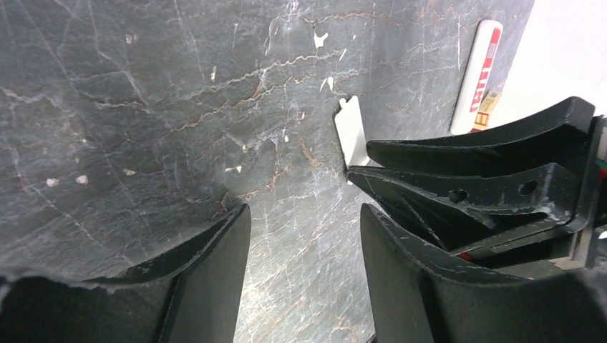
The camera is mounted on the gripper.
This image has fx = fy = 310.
Q: What's the range from the camera to the white-and-red bar near [479, 63]? No need to be exact.
A: roughly 35 centimeters
Q: How long would a straight line from the white-and-red bar near [479, 63] to pixel [471, 148] be? No need to be exact.
A: roughly 24 centimeters
Q: am i right that pixel [471, 148] is further from camera than pixel [262, 74]
(Y/N)
A: Y
Q: Less than 7 centimeters between the lens and pixel [265, 99]? (Y/N)
A: N
Q: Need to know if pixel [433, 111] is further from the camera than pixel [283, 123]. (Y/N)
A: Y
Q: Depth estimate for pixel [232, 216], please. No need to be exact.
A: roughly 12 centimeters
